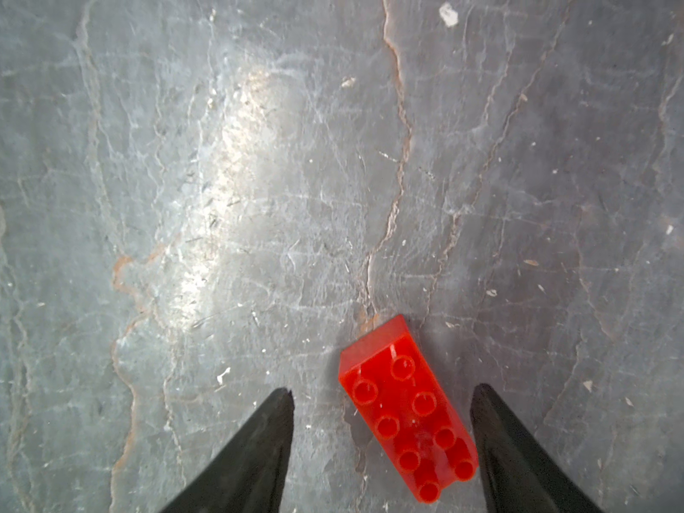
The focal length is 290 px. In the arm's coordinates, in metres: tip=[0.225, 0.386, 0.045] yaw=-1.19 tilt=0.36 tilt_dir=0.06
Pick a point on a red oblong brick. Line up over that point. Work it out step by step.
Red oblong brick: pixel (408, 408)
Going straight down, the gripper lands at: (380, 402)
Error right in the picture ≈ 0.010 m
Error up in the picture ≈ -0.002 m
Picture right, in the arm's axes = (cos(yaw), sin(yaw)) = (cos(-1.19), sin(-1.19)) = (0.372, -0.928)
Picture up, in the arm's axes = (-sin(yaw), cos(yaw)) = (0.928, 0.372)
Move = error right × picture right + error up × picture up = 0.010 × (0.372, -0.928) + (-0.002) × (0.928, 0.372) = (0.002, -0.010) m
Target = tip + move = (0.225, 0.386) + (0.002, -0.010) = (0.227, 0.376) m
Length of the move = √(0.002² + (-0.010)²) = 0.010 m
Already lined up (within 0.02 m)? 0.010 < 0.02, so yes
